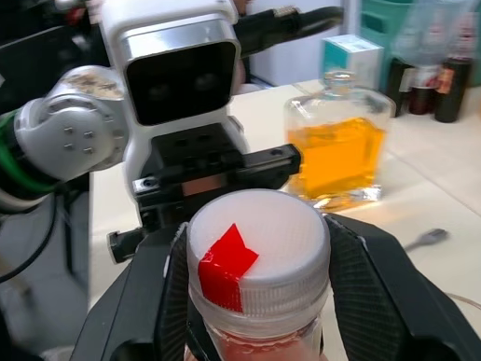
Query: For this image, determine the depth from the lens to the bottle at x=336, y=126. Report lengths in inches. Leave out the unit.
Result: 13.7
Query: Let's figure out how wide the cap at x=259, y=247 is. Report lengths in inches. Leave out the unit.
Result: 1.3
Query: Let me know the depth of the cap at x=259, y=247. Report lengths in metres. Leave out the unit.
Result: 0.085
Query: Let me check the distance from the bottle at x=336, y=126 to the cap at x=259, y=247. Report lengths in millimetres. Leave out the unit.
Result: 294
